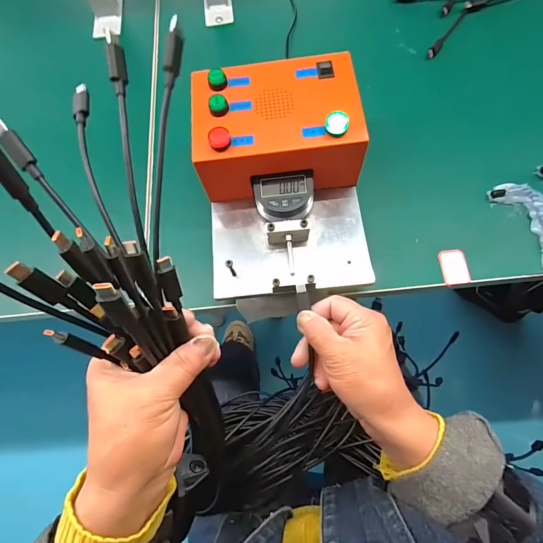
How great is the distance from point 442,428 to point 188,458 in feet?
0.63

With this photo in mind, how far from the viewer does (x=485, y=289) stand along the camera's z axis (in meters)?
0.93

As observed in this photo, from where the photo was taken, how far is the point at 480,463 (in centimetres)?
22.3

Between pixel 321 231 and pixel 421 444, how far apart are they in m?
0.19

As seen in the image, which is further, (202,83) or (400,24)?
(400,24)

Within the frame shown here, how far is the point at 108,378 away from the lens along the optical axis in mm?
194

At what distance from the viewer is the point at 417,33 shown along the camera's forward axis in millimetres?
436

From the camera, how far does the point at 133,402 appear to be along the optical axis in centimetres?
18.1

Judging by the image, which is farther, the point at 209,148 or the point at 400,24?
the point at 400,24

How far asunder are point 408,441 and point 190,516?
0.605 ft

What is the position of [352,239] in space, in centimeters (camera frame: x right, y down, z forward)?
(7.8, -3.1, 32.0)

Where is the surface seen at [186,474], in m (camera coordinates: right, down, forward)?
(-0.064, 0.153, 0.250)

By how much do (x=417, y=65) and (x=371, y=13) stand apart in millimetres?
108

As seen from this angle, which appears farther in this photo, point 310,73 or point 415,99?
point 415,99

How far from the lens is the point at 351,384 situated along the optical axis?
23.7cm

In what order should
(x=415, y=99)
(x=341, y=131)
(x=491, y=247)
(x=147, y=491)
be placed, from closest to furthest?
(x=147, y=491) < (x=341, y=131) < (x=491, y=247) < (x=415, y=99)

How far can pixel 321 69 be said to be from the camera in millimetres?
304

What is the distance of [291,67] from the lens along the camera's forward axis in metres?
0.31

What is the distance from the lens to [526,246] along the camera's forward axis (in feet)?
1.08

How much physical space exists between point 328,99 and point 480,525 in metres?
0.33

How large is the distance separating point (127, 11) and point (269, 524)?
0.94 m

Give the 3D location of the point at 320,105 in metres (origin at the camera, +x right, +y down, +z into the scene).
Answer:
(0.043, -0.146, 0.291)

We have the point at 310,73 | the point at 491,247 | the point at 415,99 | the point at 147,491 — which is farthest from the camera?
the point at 415,99
